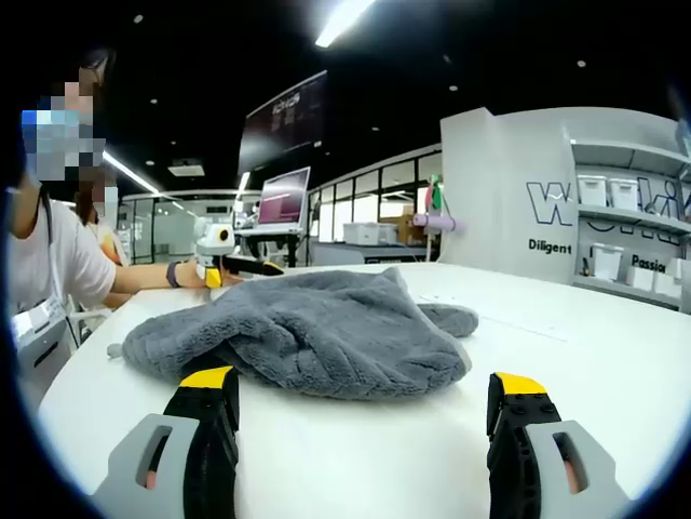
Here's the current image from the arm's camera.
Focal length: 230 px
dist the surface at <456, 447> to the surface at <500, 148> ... 9.7 ft
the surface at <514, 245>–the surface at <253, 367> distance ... 8.9 ft
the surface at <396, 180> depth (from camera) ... 14.4 ft
